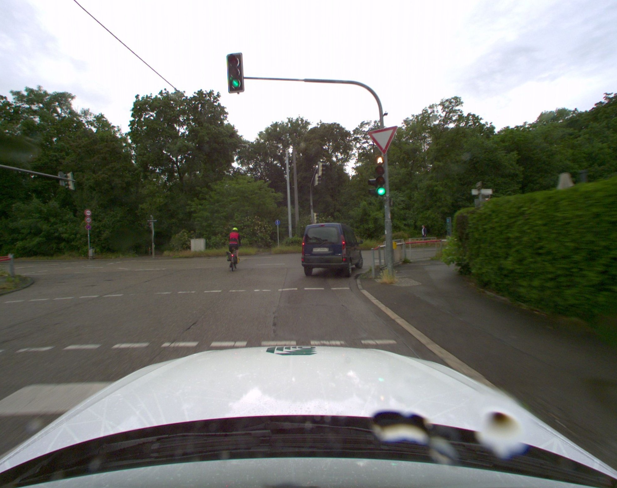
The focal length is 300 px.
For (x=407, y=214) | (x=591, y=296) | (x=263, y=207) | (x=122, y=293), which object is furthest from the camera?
(x=407, y=214)

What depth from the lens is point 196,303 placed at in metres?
6.56

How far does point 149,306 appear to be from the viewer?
6.38 metres

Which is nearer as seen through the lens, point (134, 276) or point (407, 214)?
point (134, 276)

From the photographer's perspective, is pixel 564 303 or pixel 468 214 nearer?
pixel 564 303

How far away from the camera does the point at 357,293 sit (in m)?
7.44

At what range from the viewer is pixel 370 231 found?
31.3 meters

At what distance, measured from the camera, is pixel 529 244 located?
512 centimetres

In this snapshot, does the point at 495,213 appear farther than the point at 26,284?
No

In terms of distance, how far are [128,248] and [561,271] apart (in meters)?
35.9

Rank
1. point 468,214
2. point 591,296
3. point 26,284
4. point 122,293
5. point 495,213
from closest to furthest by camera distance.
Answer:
point 591,296 → point 495,213 → point 468,214 → point 122,293 → point 26,284

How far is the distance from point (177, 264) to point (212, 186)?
20.0 metres

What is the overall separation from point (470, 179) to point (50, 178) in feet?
182

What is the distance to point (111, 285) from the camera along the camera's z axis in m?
9.71

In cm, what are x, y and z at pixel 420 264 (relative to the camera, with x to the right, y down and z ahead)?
(417, 74, 1174)

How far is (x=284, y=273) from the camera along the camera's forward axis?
1112 centimetres

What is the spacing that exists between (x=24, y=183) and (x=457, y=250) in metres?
47.9

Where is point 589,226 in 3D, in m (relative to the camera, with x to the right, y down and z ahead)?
(3.51, -0.23, 4.05)

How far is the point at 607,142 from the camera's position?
37309mm

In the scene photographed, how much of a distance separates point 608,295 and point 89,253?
101 feet

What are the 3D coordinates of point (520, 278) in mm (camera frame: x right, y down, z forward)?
(3596, 561, 5461)

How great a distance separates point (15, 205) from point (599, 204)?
137ft

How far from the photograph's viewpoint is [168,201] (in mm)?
30276
